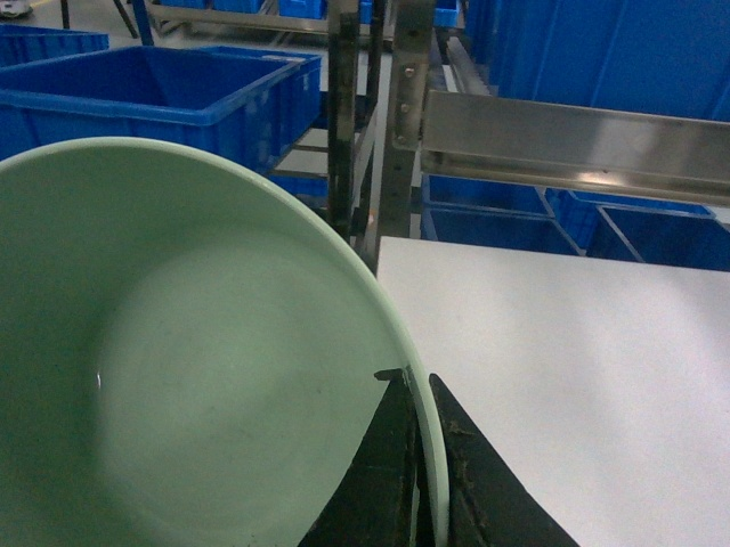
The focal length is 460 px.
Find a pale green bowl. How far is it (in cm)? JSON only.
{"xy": [196, 336], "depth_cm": 12.1}
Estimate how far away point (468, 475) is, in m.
0.068
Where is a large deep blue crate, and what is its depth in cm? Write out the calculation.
Position in the image: (522, 233)
Opposite edges: (422, 222), (569, 237)
Size in the image = √((569 − 422)² + (237 − 222)²) = 148 px
True size ≈ 35.6 cm
Depth = focal length × true size / size in the image = 460 × 35.6 / 148 = 110.6 cm
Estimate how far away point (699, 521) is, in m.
0.359
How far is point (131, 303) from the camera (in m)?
0.122
